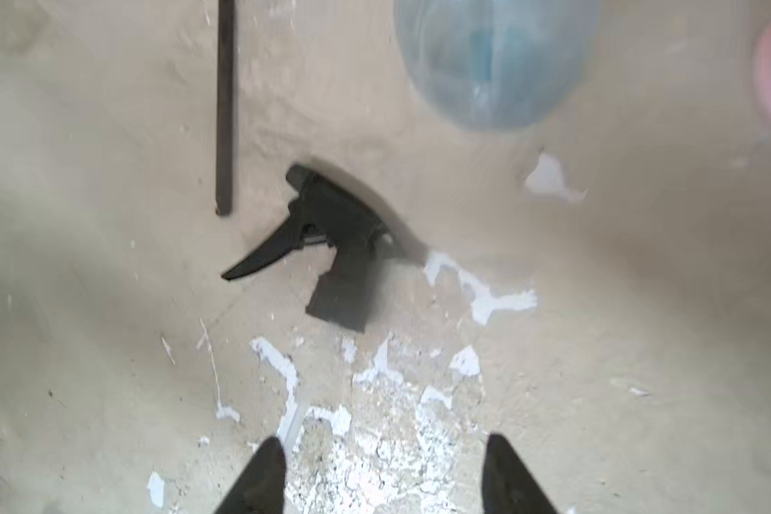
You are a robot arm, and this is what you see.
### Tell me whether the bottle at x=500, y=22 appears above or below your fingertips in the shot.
Above

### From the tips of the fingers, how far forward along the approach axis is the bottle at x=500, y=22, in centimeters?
11.6 centimeters

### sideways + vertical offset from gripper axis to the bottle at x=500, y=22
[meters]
Right by 0.043 meters and up by 0.069 meters

